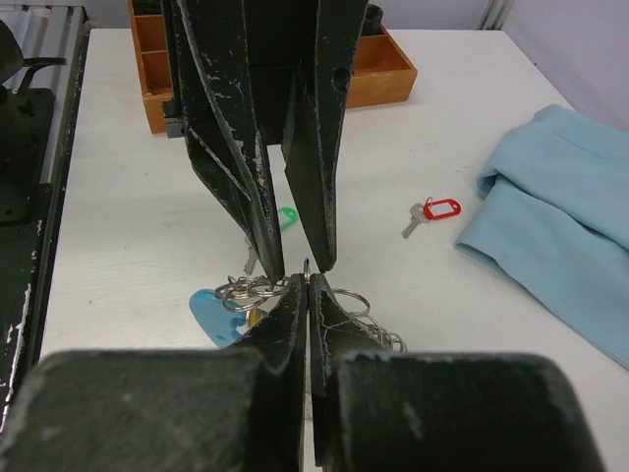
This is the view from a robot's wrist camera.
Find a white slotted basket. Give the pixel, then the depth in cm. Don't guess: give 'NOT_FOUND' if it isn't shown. NOT_FOUND
